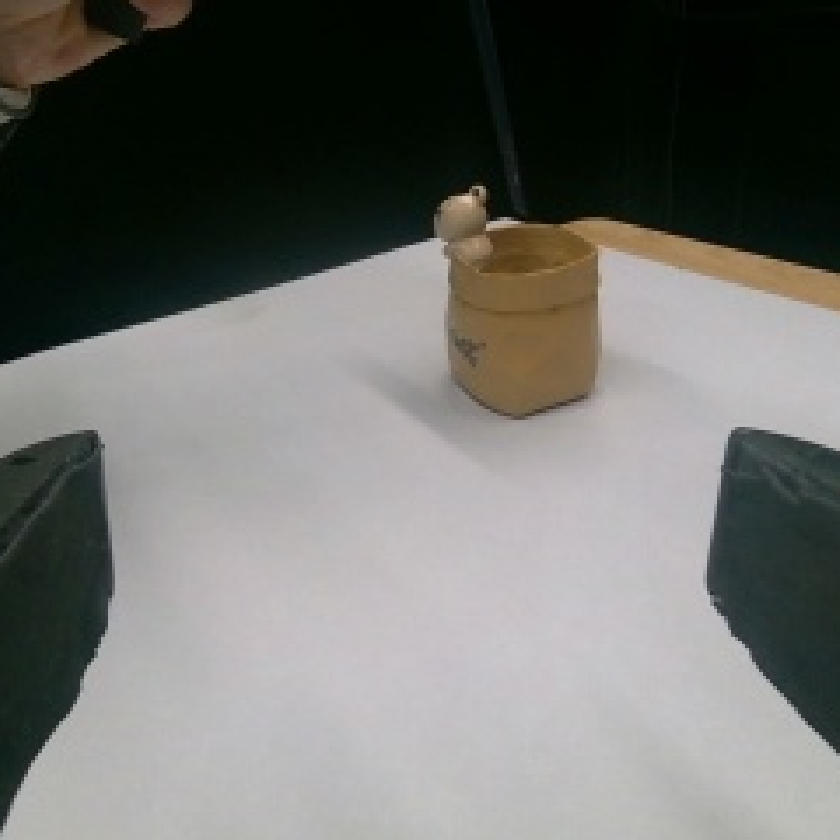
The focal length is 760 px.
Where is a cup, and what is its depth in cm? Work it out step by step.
Position in the image: (526, 323)
Edge pixels: (449, 322), (596, 322)
Size in the image = 596 - 449 = 147 px
Real size ≈ 7.2 cm
Depth = focal length · real size / size in the image = 760 · 7.2 / 147 = 37.2 cm
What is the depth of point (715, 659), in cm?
24.2
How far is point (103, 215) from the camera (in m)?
1.120
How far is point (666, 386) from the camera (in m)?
0.395
